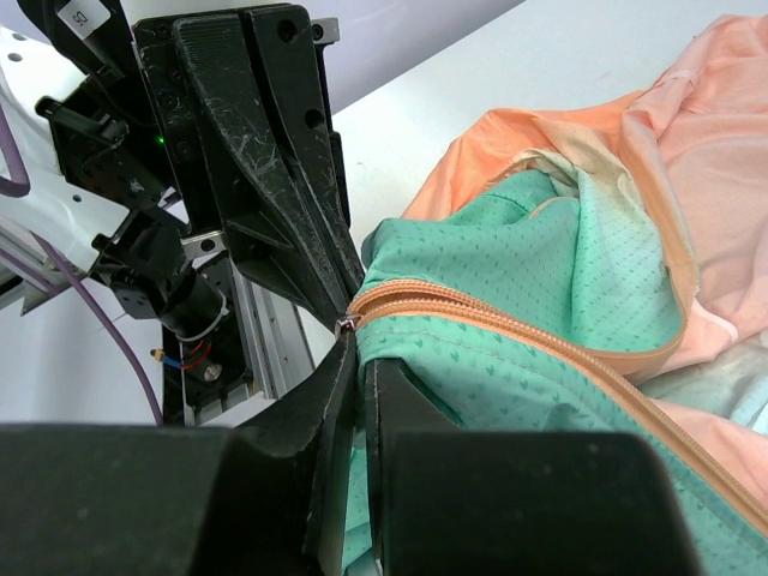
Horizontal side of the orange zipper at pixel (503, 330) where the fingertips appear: left
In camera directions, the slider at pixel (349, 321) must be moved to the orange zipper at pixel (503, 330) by 1.8 in right, 0.1 in down and 0.4 in back.
